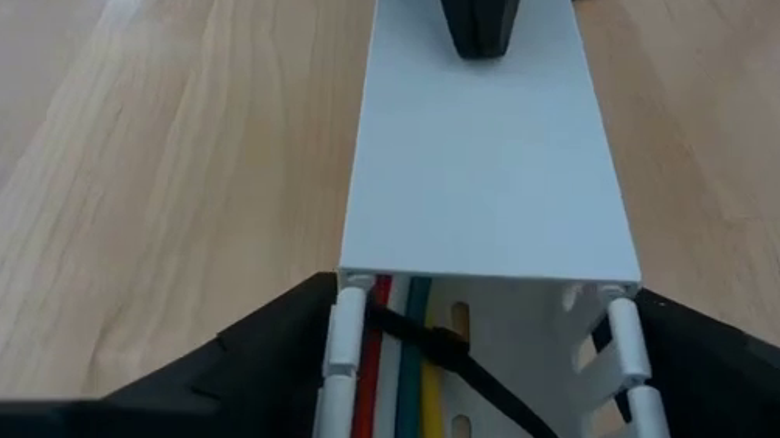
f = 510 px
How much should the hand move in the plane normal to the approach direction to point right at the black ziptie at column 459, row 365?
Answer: 0.2cm left / 1.9cm down
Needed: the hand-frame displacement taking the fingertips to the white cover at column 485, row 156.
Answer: 0.2cm right / 3.1cm up / 0.1cm forward
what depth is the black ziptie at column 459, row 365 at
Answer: 11.6cm
